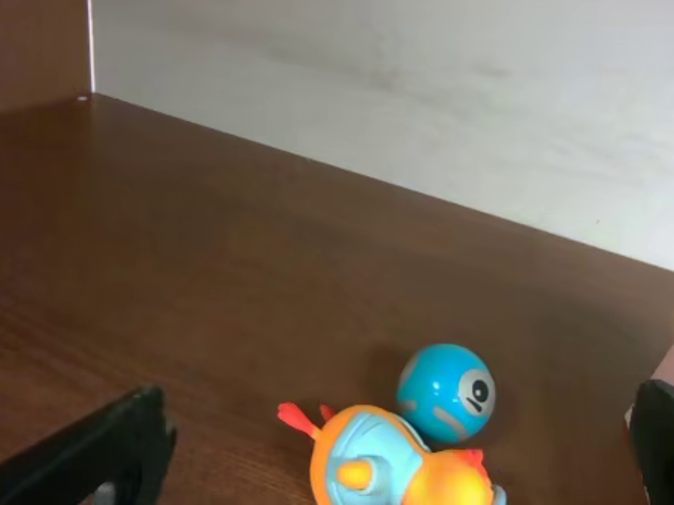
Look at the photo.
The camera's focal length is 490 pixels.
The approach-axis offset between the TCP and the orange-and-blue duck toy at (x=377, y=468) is 81 mm.
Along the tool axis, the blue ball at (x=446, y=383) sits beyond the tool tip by 138 mm.
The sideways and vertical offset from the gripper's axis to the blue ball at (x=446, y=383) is 22 mm to the right and 121 mm down.
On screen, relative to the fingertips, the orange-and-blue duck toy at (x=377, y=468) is lower.
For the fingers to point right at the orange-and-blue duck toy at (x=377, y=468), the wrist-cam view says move down.
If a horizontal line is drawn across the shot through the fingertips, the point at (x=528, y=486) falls below it.
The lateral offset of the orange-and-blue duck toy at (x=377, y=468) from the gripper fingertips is 13 mm to the left.
